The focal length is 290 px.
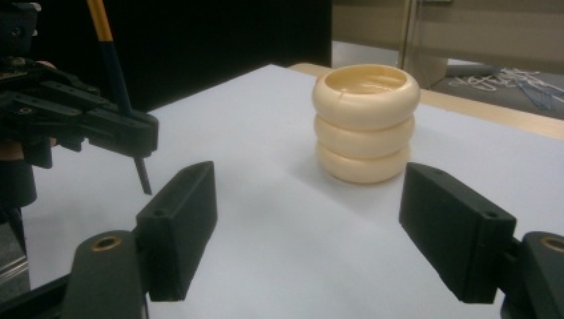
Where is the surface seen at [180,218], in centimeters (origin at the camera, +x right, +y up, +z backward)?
(-2.4, -1.4, -6.9)

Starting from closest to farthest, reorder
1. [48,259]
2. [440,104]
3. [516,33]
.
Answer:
[48,259] → [440,104] → [516,33]

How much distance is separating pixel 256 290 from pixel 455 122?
33.3 cm

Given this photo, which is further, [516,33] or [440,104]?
[516,33]

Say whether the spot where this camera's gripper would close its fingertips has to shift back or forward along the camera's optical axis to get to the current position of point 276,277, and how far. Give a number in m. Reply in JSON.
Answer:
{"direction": "forward", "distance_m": 0.118}

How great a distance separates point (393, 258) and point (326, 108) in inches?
5.60

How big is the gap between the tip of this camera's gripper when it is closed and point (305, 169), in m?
0.23

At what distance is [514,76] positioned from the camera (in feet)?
6.50

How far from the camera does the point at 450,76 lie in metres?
2.07

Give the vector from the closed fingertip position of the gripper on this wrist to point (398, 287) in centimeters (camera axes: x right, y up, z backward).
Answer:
(7.7, -8.8, -9.9)

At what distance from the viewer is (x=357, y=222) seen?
26.6 centimetres

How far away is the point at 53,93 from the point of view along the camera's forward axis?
0.654 feet

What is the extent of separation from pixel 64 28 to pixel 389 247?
0.81 m

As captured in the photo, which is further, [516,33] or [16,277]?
[516,33]

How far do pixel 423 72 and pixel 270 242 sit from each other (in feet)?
5.93

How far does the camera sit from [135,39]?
2.475ft

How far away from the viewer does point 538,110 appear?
159.4cm

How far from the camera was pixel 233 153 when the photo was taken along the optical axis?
38.1 cm

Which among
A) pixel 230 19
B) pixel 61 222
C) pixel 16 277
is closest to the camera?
pixel 61 222

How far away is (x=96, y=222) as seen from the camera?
30.4 centimetres

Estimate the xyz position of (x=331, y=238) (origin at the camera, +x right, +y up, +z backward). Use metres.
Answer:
(0.044, -0.070, -0.254)

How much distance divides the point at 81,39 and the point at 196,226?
819 mm

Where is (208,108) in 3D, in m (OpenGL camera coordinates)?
(-0.128, 0.089, -0.504)

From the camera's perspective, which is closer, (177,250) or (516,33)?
(177,250)

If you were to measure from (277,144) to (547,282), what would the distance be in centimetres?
34.2

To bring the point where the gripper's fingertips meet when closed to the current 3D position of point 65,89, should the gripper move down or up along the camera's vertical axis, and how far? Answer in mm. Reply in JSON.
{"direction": "up", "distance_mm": 55}

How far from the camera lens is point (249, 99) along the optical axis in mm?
516
